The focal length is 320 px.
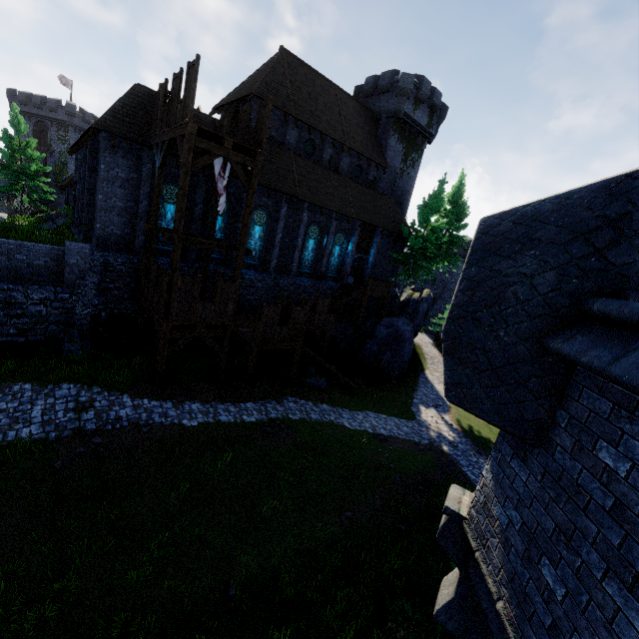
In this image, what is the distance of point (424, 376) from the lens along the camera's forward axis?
34.2 m

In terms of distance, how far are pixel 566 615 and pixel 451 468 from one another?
19.4 metres

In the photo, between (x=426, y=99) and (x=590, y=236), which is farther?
(x=426, y=99)

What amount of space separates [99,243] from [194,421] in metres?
11.5

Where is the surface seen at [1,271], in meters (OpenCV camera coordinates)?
(-14.66, -2.23, 14.73)

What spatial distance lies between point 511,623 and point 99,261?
66.4 ft

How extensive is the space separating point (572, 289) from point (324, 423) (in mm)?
16697

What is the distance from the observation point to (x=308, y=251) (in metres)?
26.4

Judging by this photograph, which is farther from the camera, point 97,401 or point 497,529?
point 97,401

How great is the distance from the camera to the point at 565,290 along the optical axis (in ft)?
8.18

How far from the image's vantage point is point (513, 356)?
275 centimetres

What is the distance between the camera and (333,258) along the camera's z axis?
2841 cm

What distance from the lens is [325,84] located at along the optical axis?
28.7 m

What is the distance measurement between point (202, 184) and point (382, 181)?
20.5 meters

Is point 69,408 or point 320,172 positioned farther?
point 320,172

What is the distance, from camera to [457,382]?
311cm

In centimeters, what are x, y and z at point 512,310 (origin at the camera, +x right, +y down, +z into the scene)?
(167, -8, 277)

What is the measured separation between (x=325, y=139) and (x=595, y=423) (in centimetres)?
2999

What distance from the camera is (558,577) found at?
2146 mm

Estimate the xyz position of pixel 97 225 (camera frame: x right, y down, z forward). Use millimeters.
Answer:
(-11875, -5043, 17078)

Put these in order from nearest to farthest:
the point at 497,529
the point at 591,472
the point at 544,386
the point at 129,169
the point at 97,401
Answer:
the point at 591,472
the point at 544,386
the point at 497,529
the point at 97,401
the point at 129,169

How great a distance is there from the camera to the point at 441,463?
1928 cm

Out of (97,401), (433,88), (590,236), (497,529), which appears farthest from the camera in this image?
(433,88)
